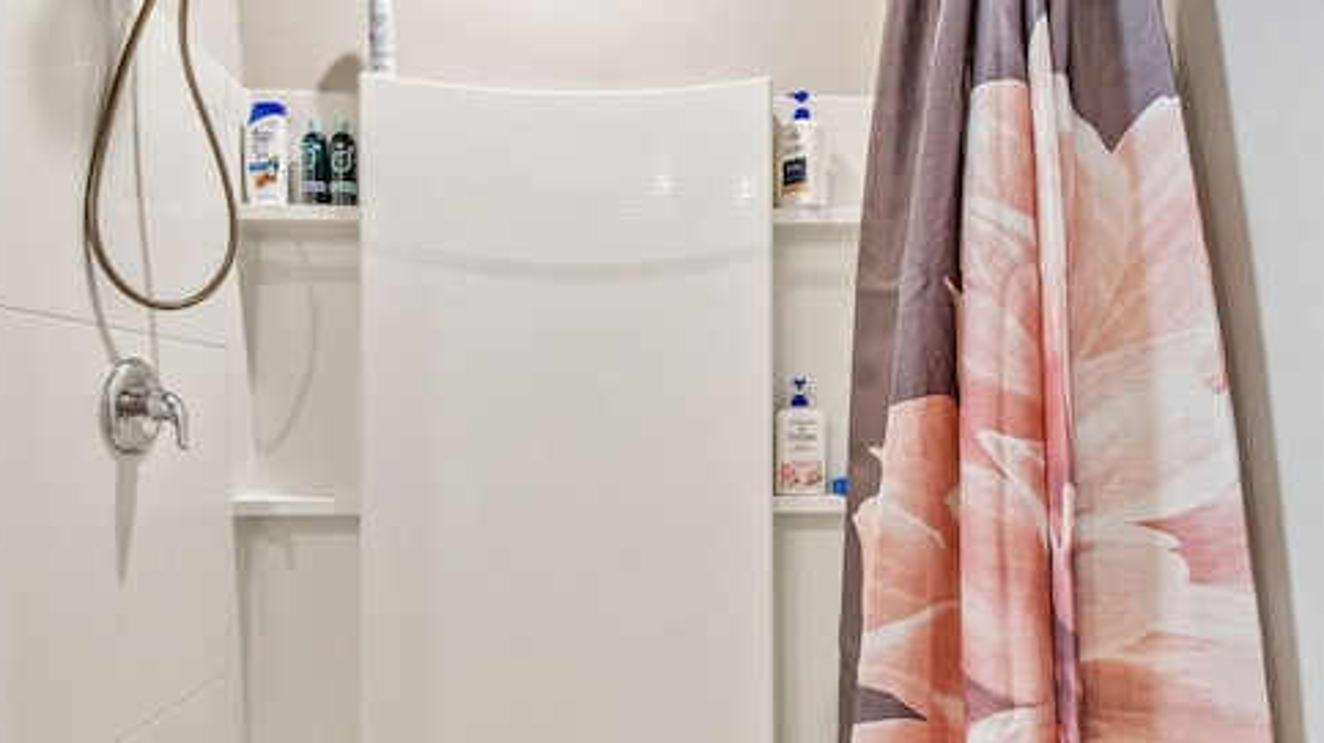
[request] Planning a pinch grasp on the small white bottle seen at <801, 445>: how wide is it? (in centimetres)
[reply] about 8.9 cm
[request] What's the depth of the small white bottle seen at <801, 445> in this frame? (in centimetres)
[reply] about 209.7 cm
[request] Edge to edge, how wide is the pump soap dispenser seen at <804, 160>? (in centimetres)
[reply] about 8.8 cm
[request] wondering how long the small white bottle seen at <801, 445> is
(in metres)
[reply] about 0.219 m
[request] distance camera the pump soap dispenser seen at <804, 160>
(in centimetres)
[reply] about 208.4 cm
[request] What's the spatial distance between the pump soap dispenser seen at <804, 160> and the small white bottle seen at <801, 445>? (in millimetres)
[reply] about 540 mm
